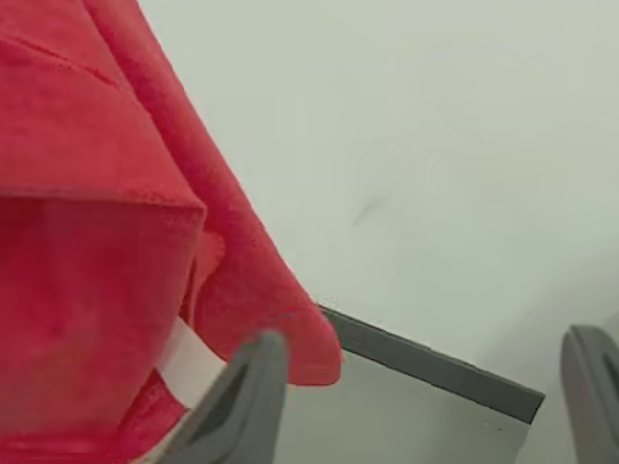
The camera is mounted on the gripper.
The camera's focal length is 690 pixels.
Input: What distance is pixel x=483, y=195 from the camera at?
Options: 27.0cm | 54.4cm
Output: 54.4cm
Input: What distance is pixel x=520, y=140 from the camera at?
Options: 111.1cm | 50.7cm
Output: 50.7cm
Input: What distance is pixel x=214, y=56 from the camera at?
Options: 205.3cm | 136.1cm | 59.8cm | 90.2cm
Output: 59.8cm
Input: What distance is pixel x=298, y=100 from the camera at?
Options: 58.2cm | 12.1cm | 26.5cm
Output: 58.2cm
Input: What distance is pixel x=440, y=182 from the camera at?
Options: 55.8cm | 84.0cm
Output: 55.8cm
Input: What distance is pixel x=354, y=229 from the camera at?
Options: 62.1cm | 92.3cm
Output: 62.1cm
